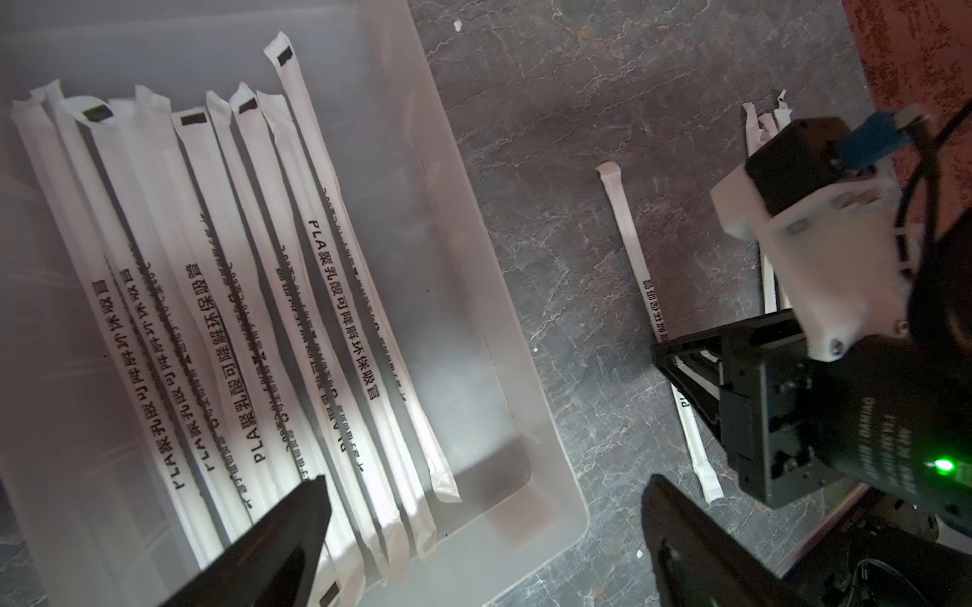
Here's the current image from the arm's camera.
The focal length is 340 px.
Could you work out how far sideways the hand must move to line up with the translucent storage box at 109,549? left: 16.0 centimetres
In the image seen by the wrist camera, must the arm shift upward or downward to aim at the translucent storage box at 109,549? down
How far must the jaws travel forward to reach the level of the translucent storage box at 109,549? 2.3 centimetres
